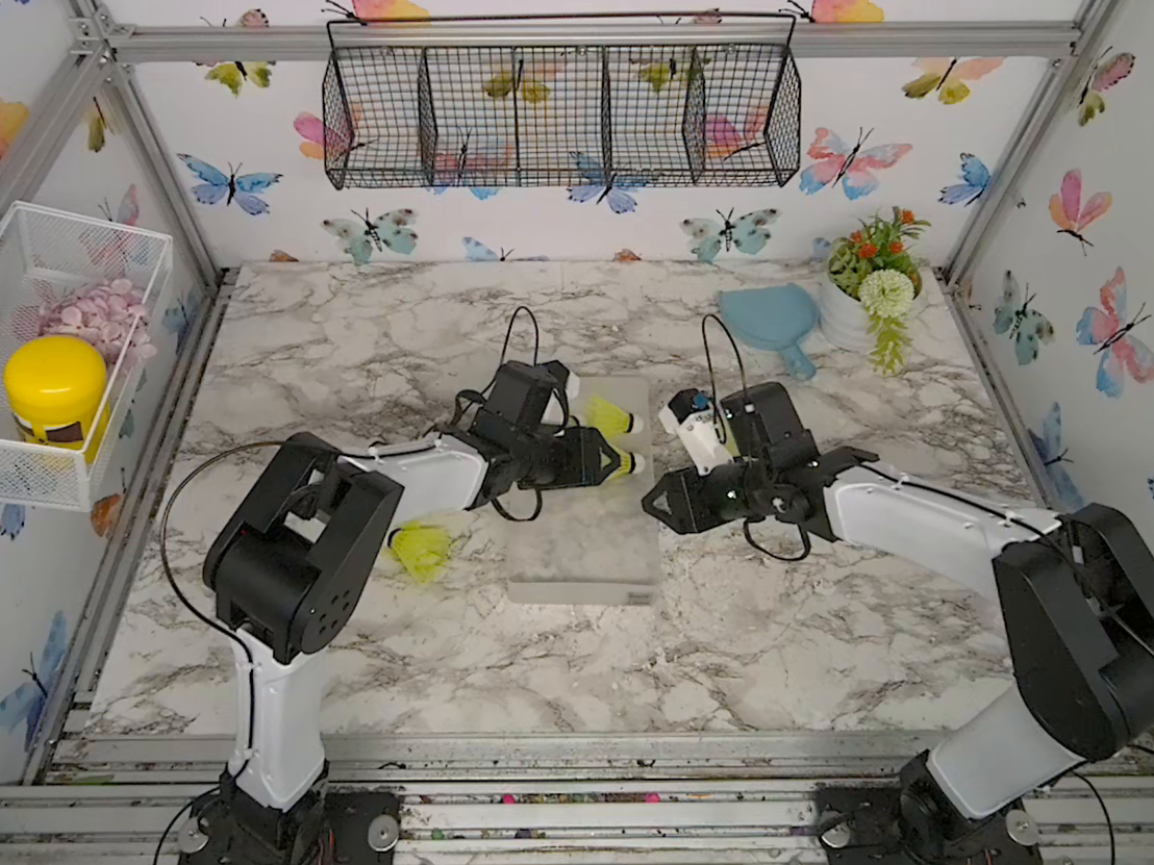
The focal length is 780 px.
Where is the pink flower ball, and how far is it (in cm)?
(113, 315), 70.5 cm
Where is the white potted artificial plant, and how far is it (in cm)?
(875, 275), 102.1 cm
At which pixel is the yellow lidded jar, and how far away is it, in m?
(56, 386), 0.641 m
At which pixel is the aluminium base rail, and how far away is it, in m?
(618, 809), 0.779 m
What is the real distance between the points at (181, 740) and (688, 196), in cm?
93.3
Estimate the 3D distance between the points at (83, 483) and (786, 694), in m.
0.718
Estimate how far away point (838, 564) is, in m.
0.935
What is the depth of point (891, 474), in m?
0.631
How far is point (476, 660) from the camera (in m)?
0.863
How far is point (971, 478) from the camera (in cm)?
101.1
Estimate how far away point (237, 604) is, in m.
0.531
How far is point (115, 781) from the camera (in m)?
0.807
